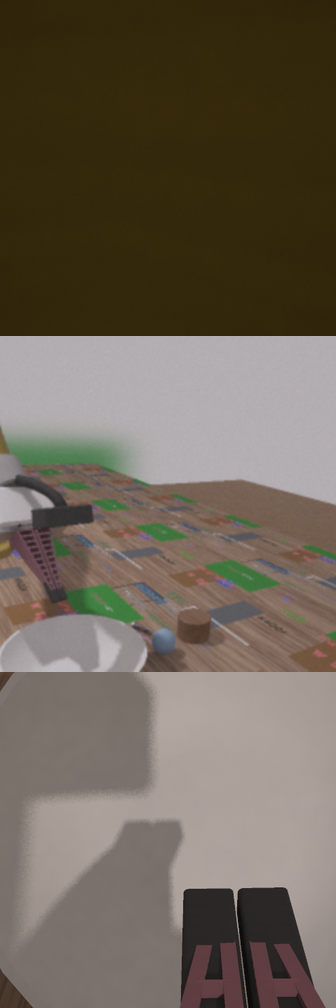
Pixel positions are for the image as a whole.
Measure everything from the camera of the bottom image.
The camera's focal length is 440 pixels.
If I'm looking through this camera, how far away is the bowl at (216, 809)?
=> about 17.6 cm
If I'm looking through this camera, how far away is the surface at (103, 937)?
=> about 15.3 cm
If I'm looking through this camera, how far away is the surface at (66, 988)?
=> about 13.1 cm
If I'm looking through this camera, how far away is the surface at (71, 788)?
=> about 16.9 cm
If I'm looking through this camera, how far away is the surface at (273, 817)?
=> about 17.5 cm
